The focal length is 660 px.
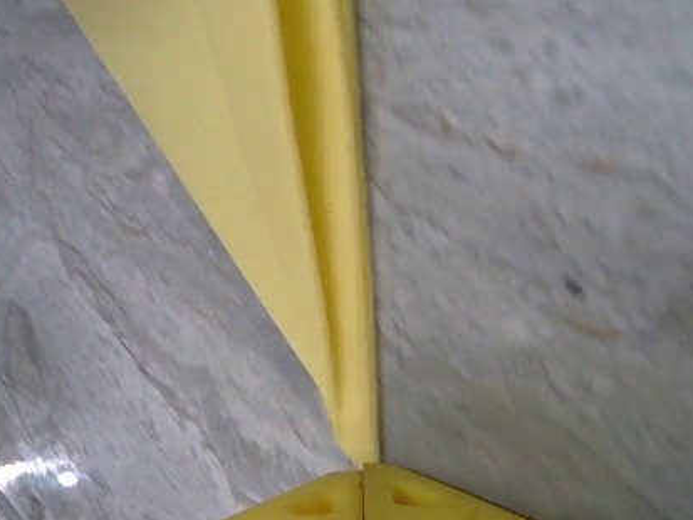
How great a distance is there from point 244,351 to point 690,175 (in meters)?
0.077

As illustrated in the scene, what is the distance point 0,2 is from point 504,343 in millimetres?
148

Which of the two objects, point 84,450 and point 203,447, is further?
point 84,450

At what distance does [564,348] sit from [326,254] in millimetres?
34

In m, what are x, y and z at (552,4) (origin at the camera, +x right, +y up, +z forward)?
(0.020, 0.025, 0.063)

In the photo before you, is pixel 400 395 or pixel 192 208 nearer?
pixel 400 395

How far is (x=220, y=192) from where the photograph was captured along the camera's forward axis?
4.17 inches

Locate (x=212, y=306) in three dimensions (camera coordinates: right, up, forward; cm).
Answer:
(-2.4, -0.8, 11.7)

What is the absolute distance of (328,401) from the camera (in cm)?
9.5

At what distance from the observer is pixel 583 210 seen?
0.066 meters

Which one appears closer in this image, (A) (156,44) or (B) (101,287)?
(A) (156,44)

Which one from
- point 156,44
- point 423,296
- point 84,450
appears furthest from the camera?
point 84,450

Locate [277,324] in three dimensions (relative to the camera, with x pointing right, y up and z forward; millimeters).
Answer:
(-11, -10, 102)

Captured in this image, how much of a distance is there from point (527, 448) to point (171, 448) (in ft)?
0.289

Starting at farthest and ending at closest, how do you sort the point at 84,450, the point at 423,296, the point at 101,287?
the point at 84,450 → the point at 101,287 → the point at 423,296

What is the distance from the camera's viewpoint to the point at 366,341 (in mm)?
88

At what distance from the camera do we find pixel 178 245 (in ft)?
0.398

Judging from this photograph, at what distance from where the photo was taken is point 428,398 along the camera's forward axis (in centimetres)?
8.5

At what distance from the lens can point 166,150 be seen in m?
0.116

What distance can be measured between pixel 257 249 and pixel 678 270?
6.1 centimetres

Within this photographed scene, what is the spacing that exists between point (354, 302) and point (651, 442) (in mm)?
39

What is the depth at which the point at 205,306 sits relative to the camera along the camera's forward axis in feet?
0.390

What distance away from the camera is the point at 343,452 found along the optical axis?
10.0 centimetres
